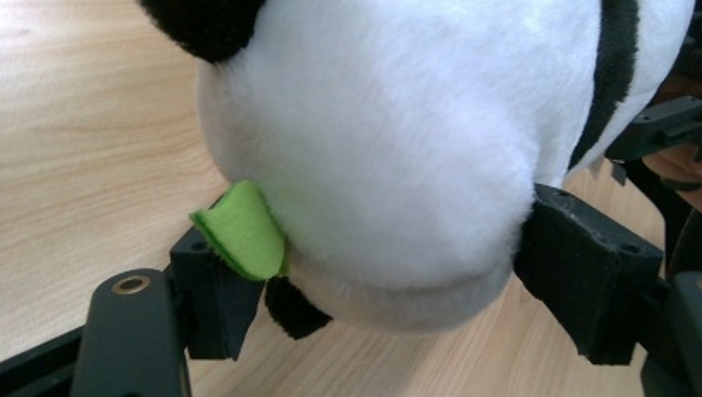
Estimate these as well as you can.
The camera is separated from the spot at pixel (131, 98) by 19.0 cm.
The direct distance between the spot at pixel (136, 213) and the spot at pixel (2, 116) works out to 6.7 cm.
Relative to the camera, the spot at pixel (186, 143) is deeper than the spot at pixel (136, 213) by 3.2 cm.
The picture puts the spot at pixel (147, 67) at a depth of 20.5 cm.
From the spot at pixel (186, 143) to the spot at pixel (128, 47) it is 7.0 cm.
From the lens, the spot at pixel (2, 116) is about 15.5 cm away.
